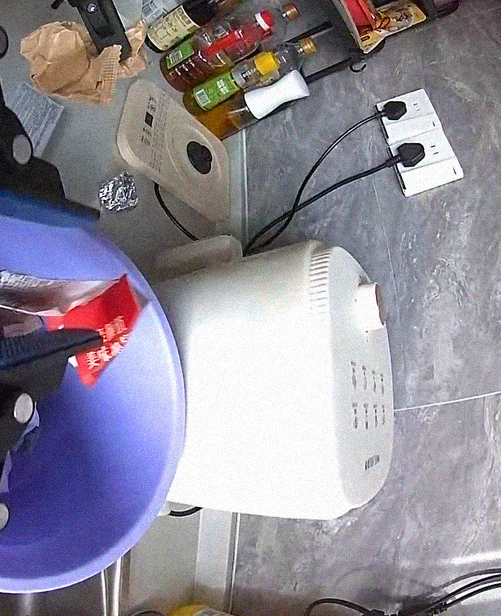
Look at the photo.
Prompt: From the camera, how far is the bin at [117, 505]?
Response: 0.185 metres

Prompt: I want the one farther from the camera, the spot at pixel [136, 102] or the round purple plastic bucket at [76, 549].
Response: the spot at pixel [136, 102]

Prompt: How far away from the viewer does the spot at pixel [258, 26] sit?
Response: 0.485 metres

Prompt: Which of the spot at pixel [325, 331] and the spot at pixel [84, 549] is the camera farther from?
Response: the spot at pixel [325, 331]

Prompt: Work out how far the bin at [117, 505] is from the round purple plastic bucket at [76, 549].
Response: 0.039 metres

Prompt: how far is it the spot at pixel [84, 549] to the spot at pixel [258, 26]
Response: 0.683 metres

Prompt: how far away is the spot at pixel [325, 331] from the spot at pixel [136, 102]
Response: 0.424 metres

